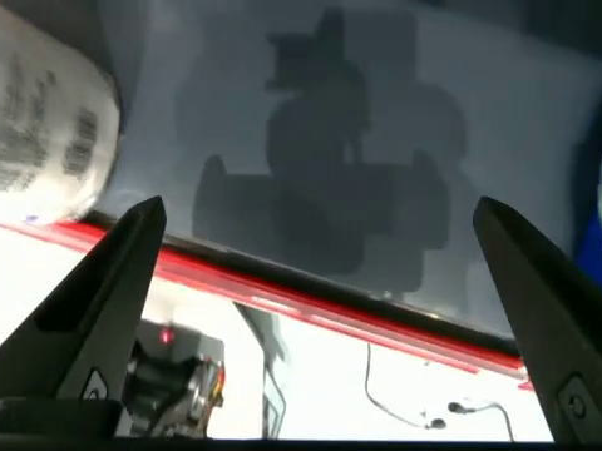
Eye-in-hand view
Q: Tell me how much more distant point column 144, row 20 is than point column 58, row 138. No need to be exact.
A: About 5 centimeters
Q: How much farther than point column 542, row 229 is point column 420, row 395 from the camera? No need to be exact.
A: About 87 centimeters
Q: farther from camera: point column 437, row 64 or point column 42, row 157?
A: Point column 437, row 64
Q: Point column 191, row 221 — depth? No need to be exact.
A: About 19 centimeters
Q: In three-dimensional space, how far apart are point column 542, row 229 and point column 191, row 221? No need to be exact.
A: About 16 centimeters
